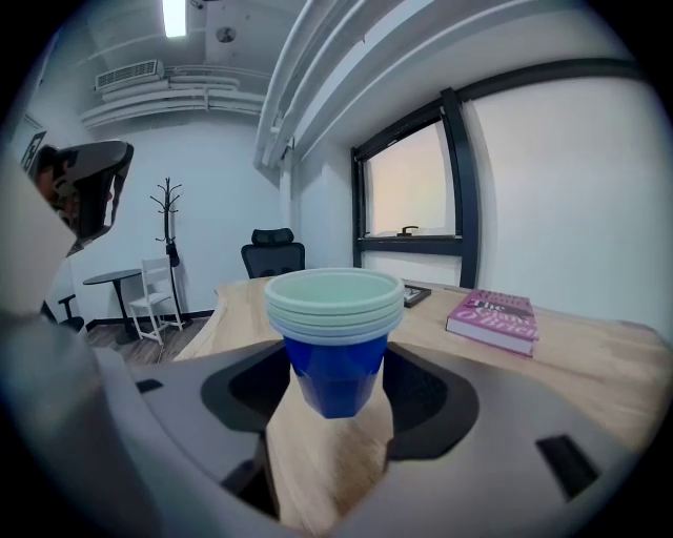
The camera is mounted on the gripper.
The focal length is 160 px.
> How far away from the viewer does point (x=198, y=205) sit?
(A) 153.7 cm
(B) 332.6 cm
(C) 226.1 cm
(A) 153.7 cm
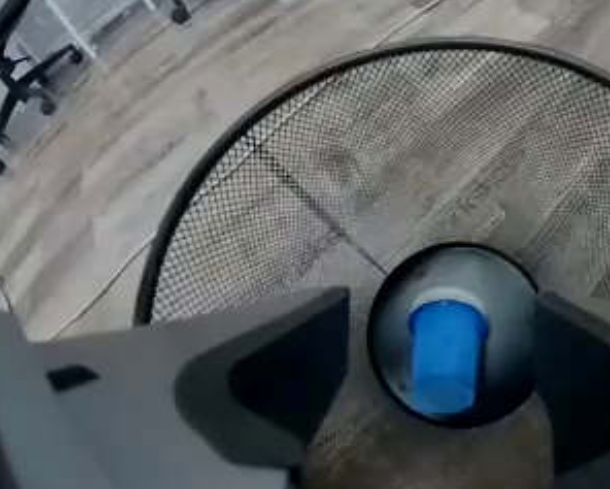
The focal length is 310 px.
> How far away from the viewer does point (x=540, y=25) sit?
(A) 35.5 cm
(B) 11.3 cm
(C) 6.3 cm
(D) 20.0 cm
(A) 35.5 cm
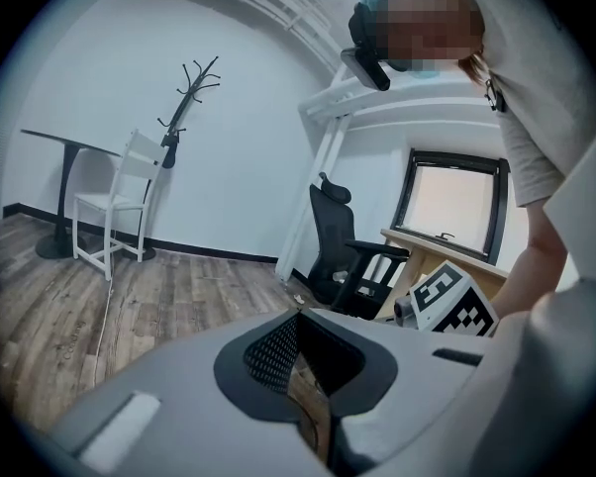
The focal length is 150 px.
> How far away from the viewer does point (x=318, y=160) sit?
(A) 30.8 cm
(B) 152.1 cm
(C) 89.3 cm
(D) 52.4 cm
(B) 152.1 cm
